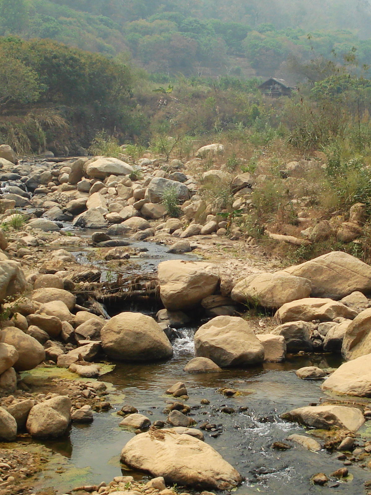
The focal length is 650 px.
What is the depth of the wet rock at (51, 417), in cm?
427.7
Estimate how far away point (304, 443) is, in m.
4.371
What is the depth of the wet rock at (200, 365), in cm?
600.0
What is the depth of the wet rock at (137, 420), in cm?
459.0
